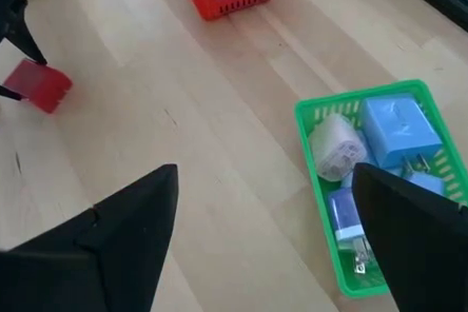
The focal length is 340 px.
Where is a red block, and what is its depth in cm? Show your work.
Pixel: (34, 80)
Edge pixels: (16, 68), (63, 98)
Size in the image = √((63 − 16)² + (98 − 68)²) = 56 px
Physical size ≈ 6.1 cm
Distance from the camera = focal length × physical size / size in the image = 340 × 6.1 / 56 = 37.0 cm
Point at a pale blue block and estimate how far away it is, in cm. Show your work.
Pixel: (402, 136)
Edge pixels: (389, 97), (409, 158)
Size in the image = √((409 − 389)² + (158 − 97)²) = 64 px
Physical size ≈ 5.3 cm
Distance from the camera = focal length × physical size / size in the image = 340 × 5.3 / 64 = 28.2 cm
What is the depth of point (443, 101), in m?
0.339
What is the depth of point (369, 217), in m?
0.095
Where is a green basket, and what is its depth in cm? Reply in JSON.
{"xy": [359, 286], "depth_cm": 23.2}
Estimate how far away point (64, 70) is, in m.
0.418
